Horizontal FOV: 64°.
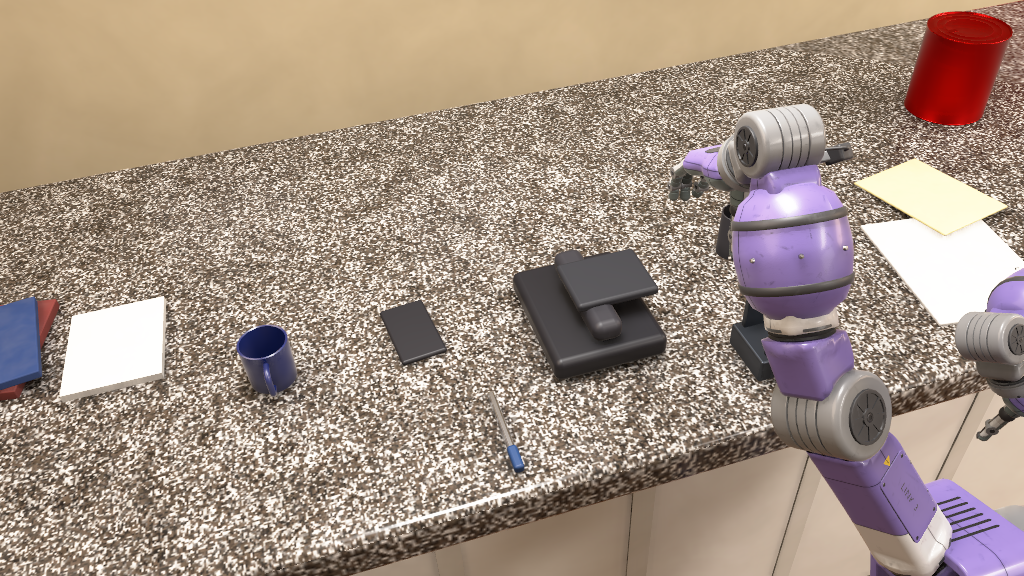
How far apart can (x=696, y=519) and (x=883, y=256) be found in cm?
69.1

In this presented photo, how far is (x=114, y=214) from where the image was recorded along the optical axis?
197.0 centimetres

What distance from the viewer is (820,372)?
817 mm

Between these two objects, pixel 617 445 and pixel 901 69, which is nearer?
pixel 617 445

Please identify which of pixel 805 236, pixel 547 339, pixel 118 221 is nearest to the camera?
pixel 805 236

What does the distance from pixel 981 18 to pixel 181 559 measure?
7.084 feet

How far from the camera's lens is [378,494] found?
52.34 inches

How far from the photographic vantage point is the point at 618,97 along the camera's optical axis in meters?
2.289

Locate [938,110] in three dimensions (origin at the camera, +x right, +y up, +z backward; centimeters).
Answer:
(107.9, 44.9, -208.4)

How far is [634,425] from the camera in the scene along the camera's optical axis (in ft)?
4.632

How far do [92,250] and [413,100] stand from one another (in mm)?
1256

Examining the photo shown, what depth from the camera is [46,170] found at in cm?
259.2

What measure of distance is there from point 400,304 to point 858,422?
103.1cm

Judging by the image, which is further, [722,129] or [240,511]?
[722,129]

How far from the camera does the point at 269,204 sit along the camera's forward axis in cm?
197.2

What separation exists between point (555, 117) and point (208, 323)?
1062 mm

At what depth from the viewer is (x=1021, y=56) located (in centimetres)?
236.1

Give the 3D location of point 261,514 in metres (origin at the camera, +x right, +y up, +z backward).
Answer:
(-0.399, -0.360, -1.311)

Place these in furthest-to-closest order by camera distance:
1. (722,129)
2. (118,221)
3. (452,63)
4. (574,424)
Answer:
(452,63) > (722,129) > (118,221) > (574,424)

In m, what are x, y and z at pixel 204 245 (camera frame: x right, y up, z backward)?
(-0.694, 0.096, -1.860)

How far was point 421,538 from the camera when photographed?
1.300 meters

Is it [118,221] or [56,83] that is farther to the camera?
[56,83]

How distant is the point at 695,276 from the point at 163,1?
5.724 feet
